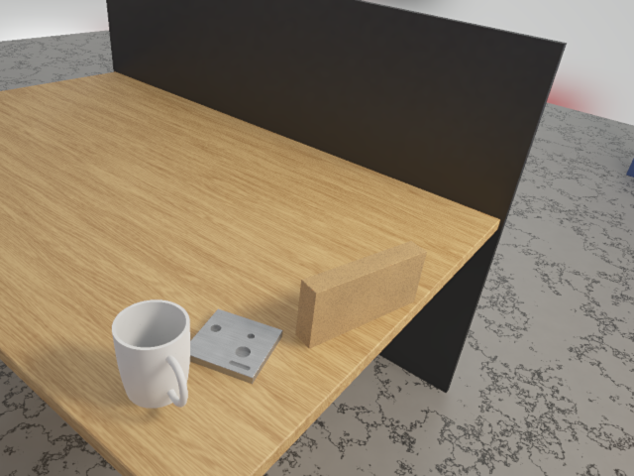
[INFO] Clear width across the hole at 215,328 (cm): 1.7
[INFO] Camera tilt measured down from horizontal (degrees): 32
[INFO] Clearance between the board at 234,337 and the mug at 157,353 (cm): 1.5
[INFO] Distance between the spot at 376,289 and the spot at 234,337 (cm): 24.7
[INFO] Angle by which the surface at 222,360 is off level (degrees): 2
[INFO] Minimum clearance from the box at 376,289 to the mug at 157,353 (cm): 18.3
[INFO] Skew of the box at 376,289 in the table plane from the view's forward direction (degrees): 50
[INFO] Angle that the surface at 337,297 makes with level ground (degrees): 90
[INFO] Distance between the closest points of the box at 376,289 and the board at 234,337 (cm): 2.2
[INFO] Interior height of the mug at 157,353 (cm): 11.1
